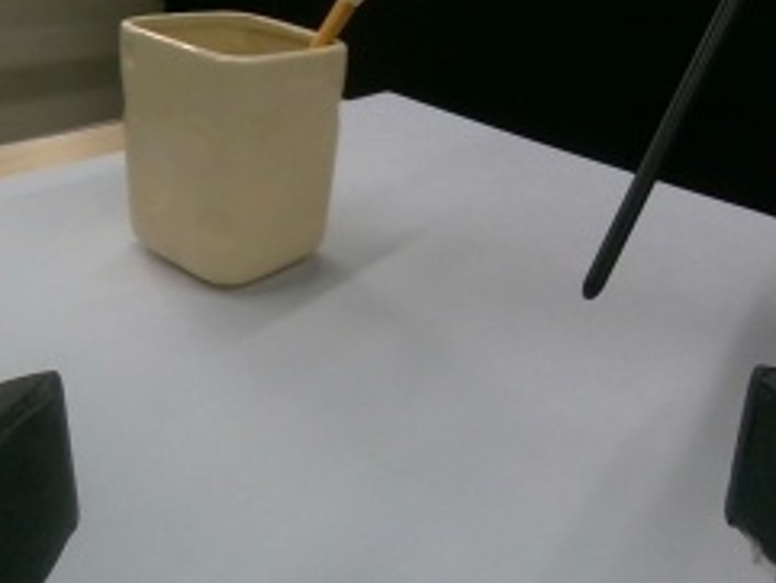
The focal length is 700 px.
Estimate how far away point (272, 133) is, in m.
0.30
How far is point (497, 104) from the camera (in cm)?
100.1
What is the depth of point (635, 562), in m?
0.23
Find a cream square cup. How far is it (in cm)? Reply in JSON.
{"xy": [230, 85], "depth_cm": 28.2}
